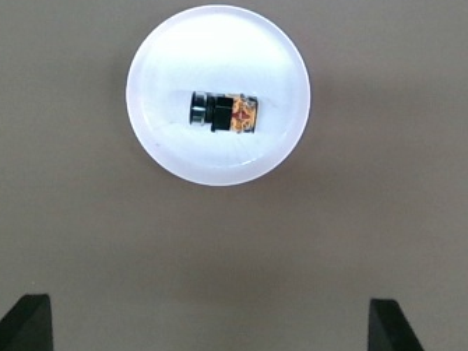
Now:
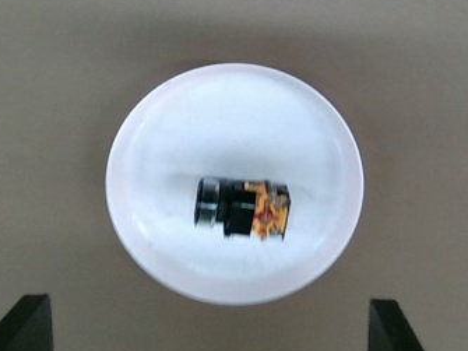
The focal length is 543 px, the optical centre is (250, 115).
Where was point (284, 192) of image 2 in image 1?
[254, 100]
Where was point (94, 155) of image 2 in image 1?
[116, 78]
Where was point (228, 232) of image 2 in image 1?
[214, 129]
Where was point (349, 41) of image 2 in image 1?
out of view
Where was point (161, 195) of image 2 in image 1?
[165, 106]
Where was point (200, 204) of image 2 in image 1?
[193, 108]
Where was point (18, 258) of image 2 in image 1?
[60, 158]
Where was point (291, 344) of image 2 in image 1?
[264, 222]
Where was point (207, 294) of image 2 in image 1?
[200, 179]
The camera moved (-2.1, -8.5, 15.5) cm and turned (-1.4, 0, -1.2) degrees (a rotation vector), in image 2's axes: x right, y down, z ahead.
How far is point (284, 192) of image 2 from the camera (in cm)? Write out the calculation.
Same point in image 1: (254, 100)
Lens distortion: small
Without the rotation = (254, 100) rotated by (1.4, 0, 1.2) degrees = (254, 87)
Parallax in y = 87 − 192 = -105 px
Pixels from centre = 87 − 115 = -28 px
Depth = (focal length × move down − pixels from centre × move ahead) ÷ parallax = (543 × (-8.5) − (-28) × 15.5) ÷ (-105) = (-4615.5 − (-434)) ÷ (-105) = -4181.5 ÷ (-105) = 39.8 cm
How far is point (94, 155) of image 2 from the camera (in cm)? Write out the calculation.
Same point in image 1: (116, 78)
Lens distortion: small
Without the rotation = (116, 78) rotated by (1.4, 0, 1.2) degrees = (117, 62)
Parallax in y = 62 − 155 = -93 px
Pixels from centre = 62 − 115 = -53 px
Depth = (focal length × move down − pixels from centre × move ahead) ÷ parallax = (543 × (-8.5) − (-53) × 15.5) ÷ (-93) = (-4615.5 − (-821.5)) ÷ (-93) = -3794 ÷ (-93) = 40.8 cm
